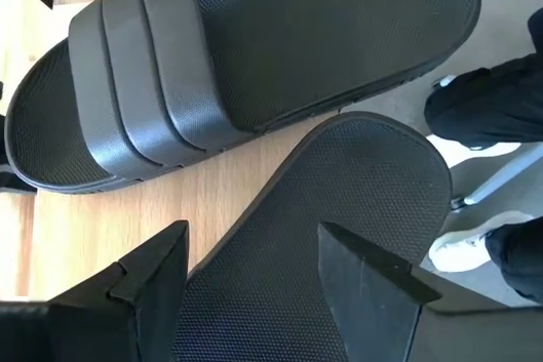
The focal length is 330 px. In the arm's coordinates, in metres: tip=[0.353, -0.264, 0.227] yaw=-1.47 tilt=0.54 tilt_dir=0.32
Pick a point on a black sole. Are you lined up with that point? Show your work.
Black sole: at (293, 213)
Going straight down, the gripper lands at: (264, 239)
Gap right in the image ≈ 0.015 m
Gap up in the image ≈ 0.014 m
Image right, in the arm's axes = (cos(yaw), sin(yaw)) = (cos(-1.47), sin(-1.47)) = (0.101, -0.995)
Image up, in the arm's axes = (-sin(yaw), cos(yaw)) = (0.995, 0.101)
Move = gap right × image right + gap up × image up = 0.015 × (0.101, -0.995) + 0.014 × (0.995, 0.101) = (0.015, -0.014) m
Goal = tip + move = (0.353, -0.264) + (0.015, -0.014) = (0.368, -0.278) m
Length of the move = √(0.015² + (-0.014)²) = 0.021 m
Lined up (within 0.02 m)? 0.021 ≥ 0.02, so no
